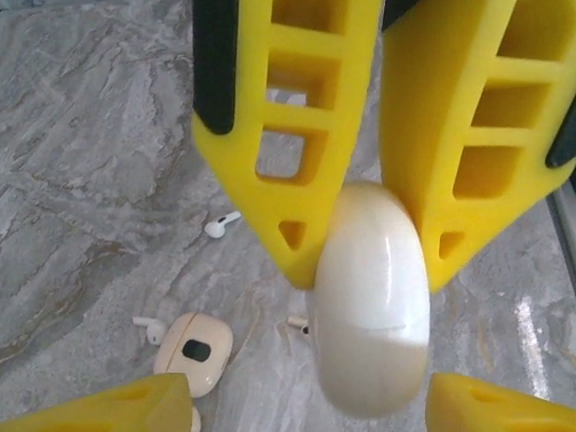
Measured point to point, the grey marbled table seen at (45, 162) and point (353, 110) are 457 mm apart.
The estimated depth of point (149, 87) from the camera is 494 mm.
In the real scene, the tiny pale wireless earbuds seen at (222, 224) and the small peach-tan rounded-square charging case seen at (192, 352) are separated by 112 mm, point to point.
